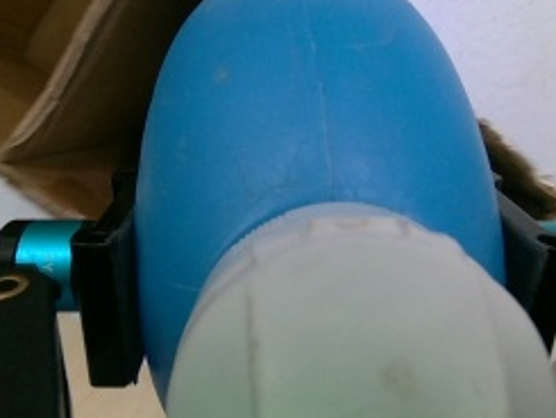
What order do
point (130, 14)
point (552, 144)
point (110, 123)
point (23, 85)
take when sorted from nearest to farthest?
point (130, 14) < point (110, 123) < point (23, 85) < point (552, 144)

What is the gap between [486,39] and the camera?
290mm

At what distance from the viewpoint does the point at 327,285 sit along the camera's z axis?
58 millimetres

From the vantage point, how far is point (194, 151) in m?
0.081

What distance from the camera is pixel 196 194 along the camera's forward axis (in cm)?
7.9

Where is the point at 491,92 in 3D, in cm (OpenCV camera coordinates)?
(12.7, -7.0, 29.5)

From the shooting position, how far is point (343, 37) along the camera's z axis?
84mm

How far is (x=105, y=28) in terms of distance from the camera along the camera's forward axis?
0.152 m

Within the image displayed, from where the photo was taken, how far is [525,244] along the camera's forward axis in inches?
3.42

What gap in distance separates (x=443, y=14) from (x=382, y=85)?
241mm

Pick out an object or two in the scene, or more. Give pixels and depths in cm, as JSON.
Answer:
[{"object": "white cap", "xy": [366, 339], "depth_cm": 5.5}]

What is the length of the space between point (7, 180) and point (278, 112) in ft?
0.347

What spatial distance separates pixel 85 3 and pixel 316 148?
0.277 meters

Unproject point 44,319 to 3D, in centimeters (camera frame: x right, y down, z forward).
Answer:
(-3.2, 1.5, 6.7)

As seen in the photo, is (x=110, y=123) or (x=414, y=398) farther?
(x=110, y=123)

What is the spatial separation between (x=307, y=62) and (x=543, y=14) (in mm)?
270

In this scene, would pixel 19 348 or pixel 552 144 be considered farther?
pixel 552 144

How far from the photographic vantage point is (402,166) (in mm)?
78
